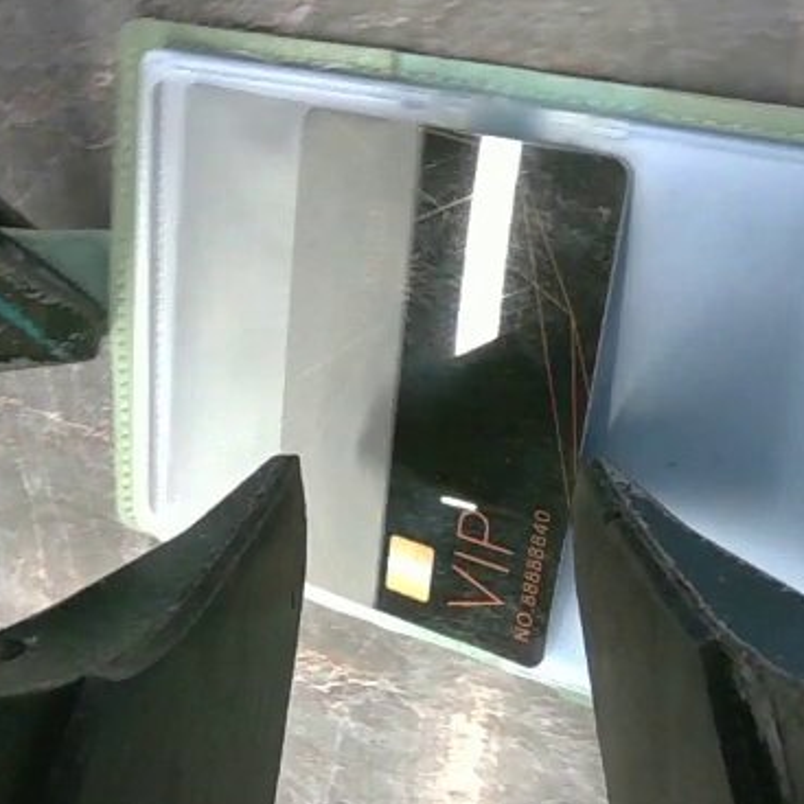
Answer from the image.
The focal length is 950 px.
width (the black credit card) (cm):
3.2
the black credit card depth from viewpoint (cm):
14.6
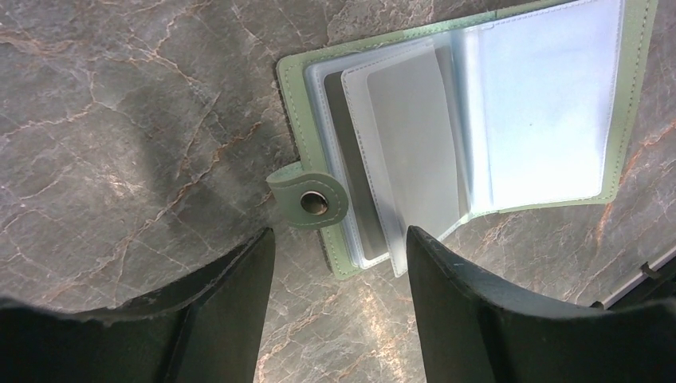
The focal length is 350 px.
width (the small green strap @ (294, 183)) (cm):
2.6
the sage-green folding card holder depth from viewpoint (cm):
16.9
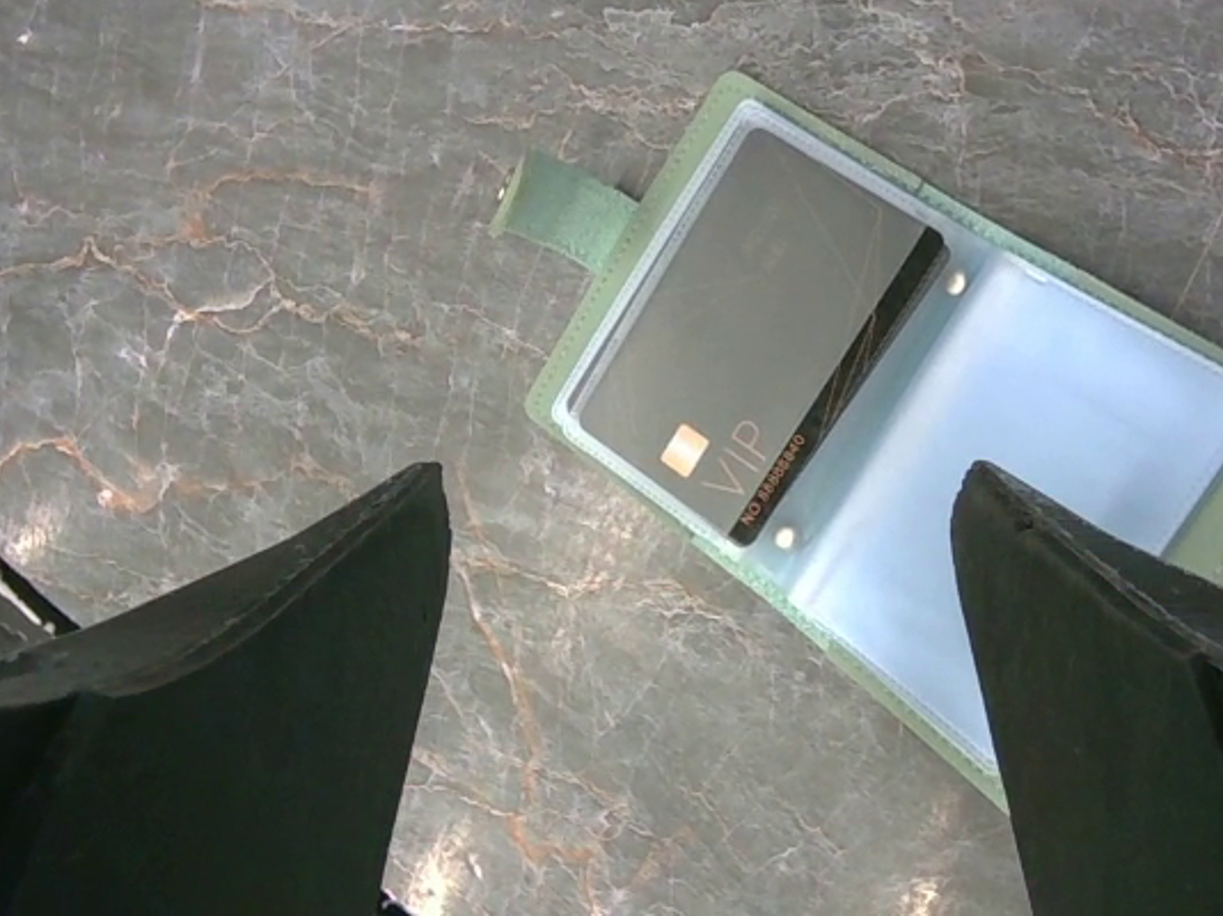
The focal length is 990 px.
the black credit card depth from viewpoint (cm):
23.1
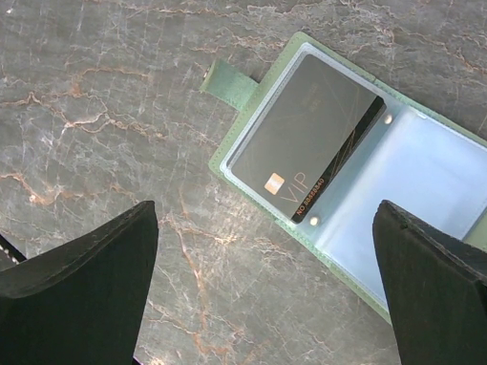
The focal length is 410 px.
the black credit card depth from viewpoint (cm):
24.1
